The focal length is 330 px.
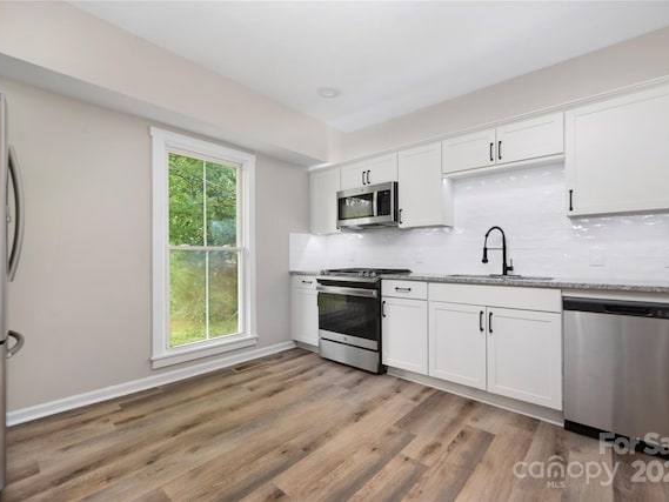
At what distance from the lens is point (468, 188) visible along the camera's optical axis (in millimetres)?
3161

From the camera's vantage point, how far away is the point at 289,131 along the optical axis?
3.62m

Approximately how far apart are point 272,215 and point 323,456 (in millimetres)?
2658

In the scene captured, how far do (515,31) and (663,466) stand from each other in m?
2.83

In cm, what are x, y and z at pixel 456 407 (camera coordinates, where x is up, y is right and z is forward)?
(-117, 92, 241)

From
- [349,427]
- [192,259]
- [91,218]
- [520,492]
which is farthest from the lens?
[192,259]

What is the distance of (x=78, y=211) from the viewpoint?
252 centimetres

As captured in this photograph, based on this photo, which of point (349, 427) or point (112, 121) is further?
point (112, 121)

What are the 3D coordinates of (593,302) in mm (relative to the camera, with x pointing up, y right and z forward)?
(-320, 1597, 1969)

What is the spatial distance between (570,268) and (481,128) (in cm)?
138

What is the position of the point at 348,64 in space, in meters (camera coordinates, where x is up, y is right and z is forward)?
(1.59, 0.12, 2.79)

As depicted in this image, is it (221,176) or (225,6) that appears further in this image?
(221,176)

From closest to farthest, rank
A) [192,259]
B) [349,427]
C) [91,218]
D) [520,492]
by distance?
[520,492] → [349,427] → [91,218] → [192,259]

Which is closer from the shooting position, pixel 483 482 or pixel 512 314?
pixel 483 482

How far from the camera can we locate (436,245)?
3411mm

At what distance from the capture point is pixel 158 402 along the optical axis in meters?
2.57

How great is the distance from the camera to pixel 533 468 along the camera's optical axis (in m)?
1.70

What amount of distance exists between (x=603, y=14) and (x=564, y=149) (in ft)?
2.82

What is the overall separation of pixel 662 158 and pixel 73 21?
155 inches

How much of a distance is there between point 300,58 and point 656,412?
338 centimetres

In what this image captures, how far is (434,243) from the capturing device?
135 inches

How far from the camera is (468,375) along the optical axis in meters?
2.51

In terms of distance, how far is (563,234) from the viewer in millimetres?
2613
